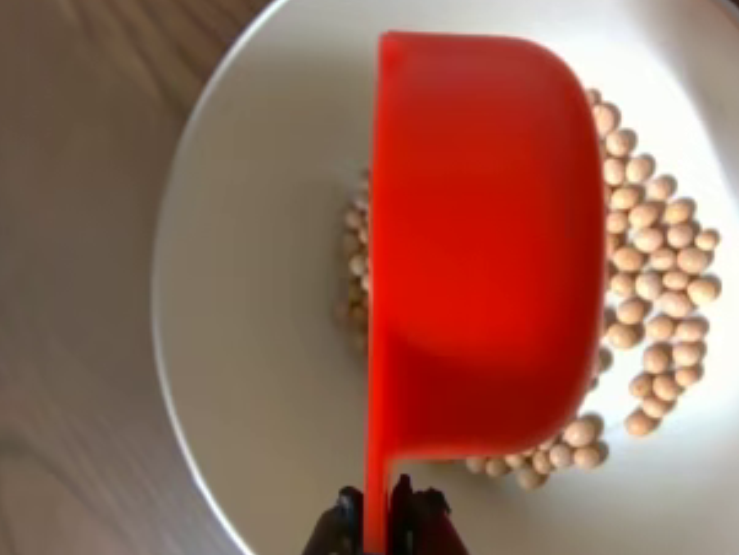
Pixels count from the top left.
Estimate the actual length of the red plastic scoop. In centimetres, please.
5.4
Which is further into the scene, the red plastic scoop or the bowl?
bowl
